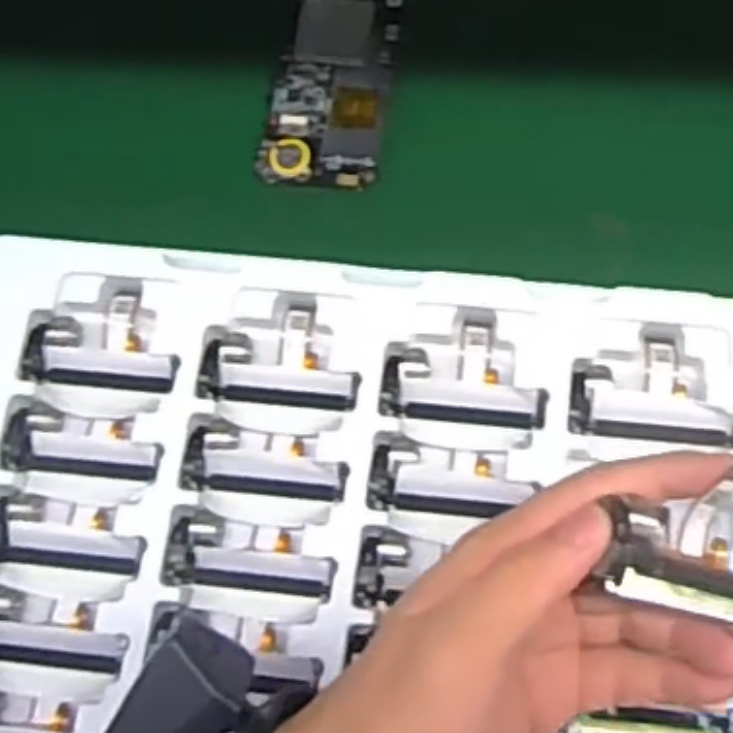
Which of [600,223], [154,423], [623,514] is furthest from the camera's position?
[600,223]

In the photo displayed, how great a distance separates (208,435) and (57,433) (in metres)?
0.07

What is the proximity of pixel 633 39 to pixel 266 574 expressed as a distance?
356 millimetres

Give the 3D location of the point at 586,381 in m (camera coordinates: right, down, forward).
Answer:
(0.090, 0.005, 0.445)

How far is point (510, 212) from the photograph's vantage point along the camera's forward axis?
55.3cm

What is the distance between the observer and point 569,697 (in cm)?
37.7

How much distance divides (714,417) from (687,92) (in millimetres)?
220

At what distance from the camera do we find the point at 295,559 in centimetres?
44.1

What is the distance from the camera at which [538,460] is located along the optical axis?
0.43 metres

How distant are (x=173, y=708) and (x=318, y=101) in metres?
0.35

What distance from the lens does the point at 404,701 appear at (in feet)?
1.04

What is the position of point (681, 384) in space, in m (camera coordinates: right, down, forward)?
(0.128, 0.007, 0.441)

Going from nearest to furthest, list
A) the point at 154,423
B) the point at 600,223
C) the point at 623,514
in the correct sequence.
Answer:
the point at 623,514 → the point at 154,423 → the point at 600,223

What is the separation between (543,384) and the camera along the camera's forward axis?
17.30 inches

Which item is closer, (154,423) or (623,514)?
(623,514)

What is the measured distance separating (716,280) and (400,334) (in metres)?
0.17

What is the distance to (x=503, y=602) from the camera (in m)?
0.31

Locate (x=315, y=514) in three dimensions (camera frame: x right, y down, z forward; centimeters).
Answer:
(-2.0, 5.8, 44.2)

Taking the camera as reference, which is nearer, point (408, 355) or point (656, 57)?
point (408, 355)

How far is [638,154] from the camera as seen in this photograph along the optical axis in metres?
0.56

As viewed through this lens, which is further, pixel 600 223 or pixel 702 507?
pixel 600 223

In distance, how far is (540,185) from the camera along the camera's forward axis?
1.835 ft
